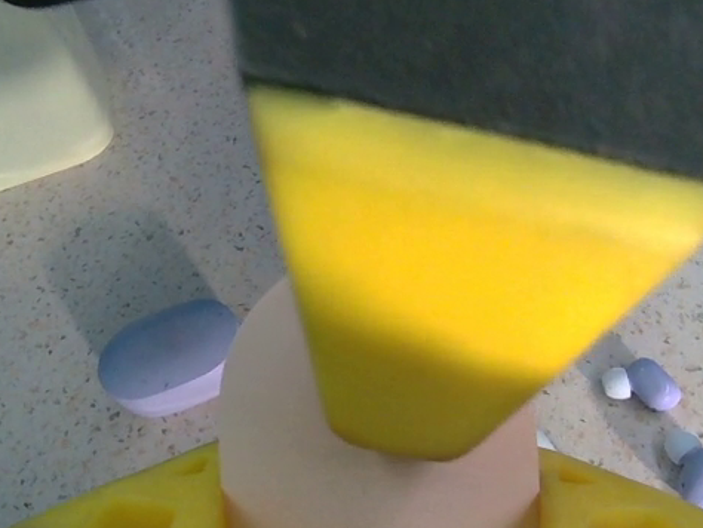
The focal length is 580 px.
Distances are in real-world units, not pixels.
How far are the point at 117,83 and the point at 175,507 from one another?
0.40 metres

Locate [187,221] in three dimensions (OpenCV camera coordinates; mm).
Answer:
(-88, -23, 316)

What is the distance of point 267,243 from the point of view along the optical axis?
0.30 metres

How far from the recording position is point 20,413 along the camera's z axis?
0.848 ft

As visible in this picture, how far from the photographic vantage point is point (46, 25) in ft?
1.01

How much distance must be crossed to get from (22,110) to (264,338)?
31.4cm

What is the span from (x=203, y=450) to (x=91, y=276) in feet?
0.81

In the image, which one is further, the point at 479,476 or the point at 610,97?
the point at 479,476

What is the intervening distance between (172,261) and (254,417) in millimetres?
244

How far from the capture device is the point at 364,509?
6.5 centimetres

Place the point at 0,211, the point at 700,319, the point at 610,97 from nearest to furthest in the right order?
the point at 610,97
the point at 700,319
the point at 0,211

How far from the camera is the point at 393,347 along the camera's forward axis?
1.97 inches

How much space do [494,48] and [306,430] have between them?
48 millimetres

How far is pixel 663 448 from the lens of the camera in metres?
0.21

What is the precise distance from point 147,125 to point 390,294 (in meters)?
0.37

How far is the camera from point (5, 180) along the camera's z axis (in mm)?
350

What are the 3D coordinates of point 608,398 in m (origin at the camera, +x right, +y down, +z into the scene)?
(0.102, 0.053, 0.223)

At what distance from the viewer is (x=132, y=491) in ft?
0.24

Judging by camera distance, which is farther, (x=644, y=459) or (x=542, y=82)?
(x=644, y=459)

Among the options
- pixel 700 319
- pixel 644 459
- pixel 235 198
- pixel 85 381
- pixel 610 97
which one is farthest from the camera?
pixel 235 198

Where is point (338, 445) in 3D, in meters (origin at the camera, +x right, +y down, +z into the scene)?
(-0.001, 0.021, 0.067)

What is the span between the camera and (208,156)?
1.138 feet

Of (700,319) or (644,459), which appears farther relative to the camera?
(700,319)
